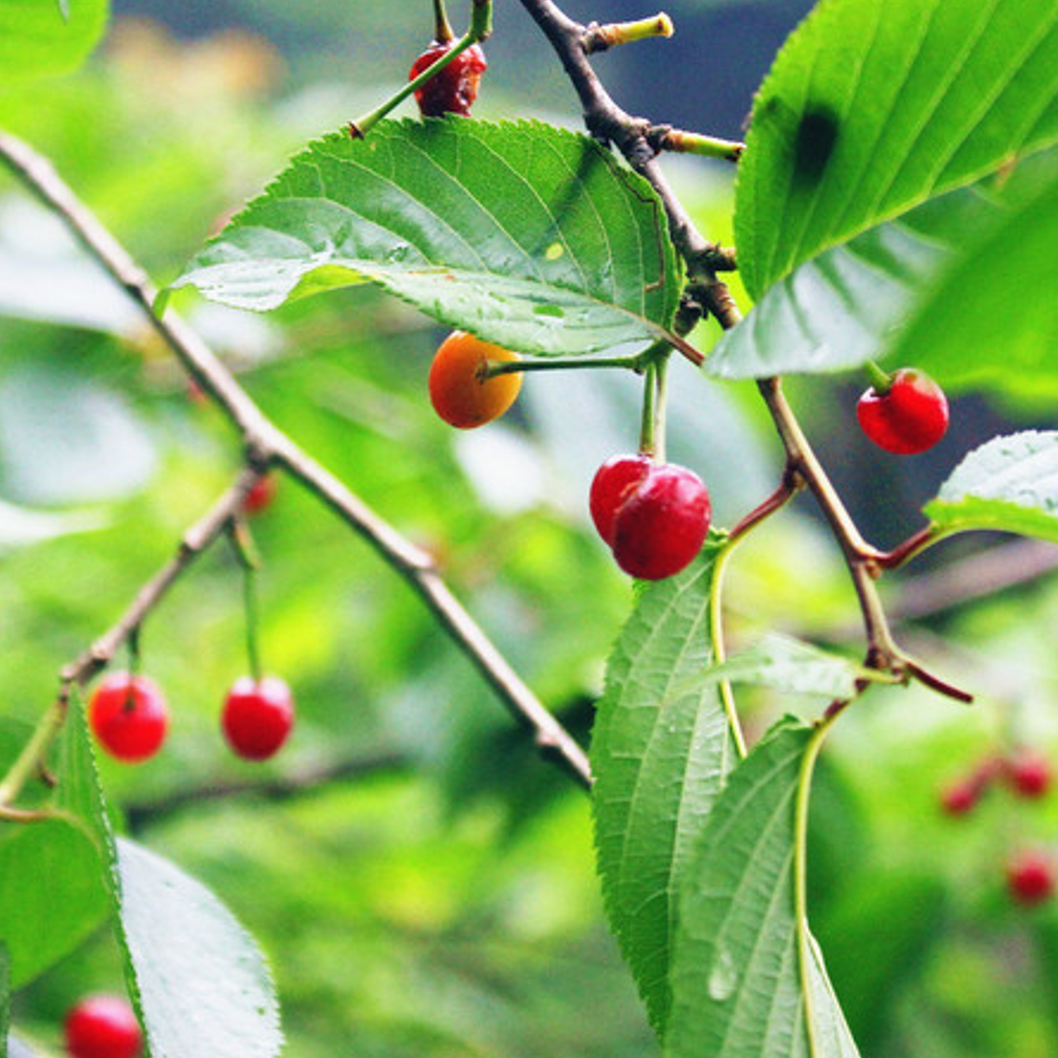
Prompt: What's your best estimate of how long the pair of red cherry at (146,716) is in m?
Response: 0.031 metres

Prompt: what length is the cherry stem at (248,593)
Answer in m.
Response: 0.022 metres

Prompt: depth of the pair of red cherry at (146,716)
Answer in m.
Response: 0.250 metres

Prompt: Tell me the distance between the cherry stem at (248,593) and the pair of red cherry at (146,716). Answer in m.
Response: 0.035 metres

